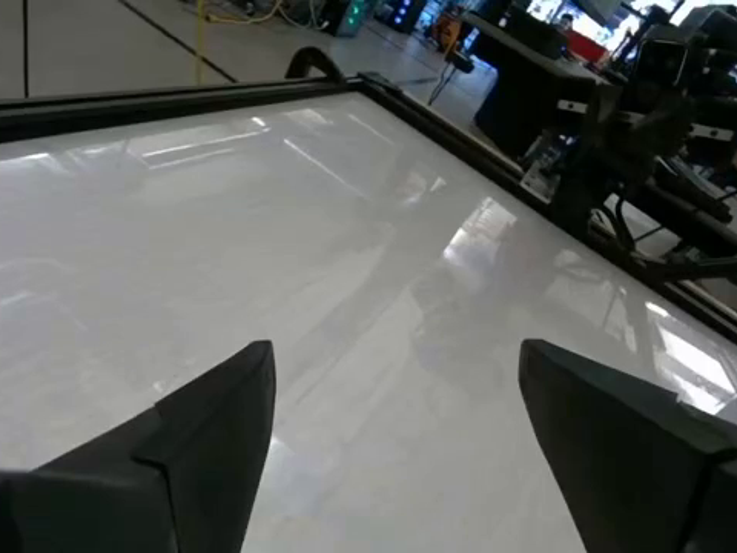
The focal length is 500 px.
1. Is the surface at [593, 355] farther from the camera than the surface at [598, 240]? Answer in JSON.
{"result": false}
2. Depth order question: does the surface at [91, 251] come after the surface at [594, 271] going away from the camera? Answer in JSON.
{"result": false}
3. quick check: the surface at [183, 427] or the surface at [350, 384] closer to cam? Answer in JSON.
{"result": "surface at [183, 427]"}
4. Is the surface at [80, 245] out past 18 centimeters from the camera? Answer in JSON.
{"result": true}
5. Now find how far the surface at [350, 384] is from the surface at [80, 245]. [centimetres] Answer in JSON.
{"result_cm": 19.3}
